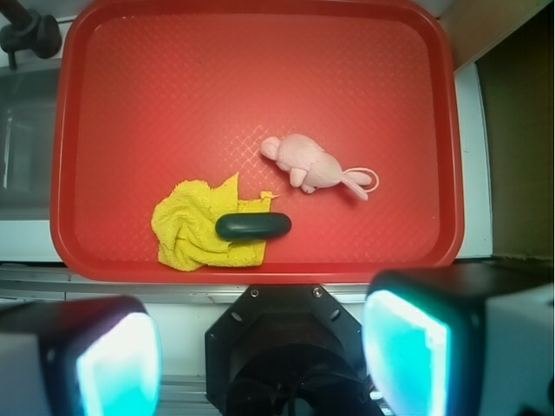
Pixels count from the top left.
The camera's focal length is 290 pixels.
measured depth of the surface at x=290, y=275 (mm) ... 268
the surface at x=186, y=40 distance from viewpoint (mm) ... 295
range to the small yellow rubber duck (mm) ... No small yellow rubber duck in view
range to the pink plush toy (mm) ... 257
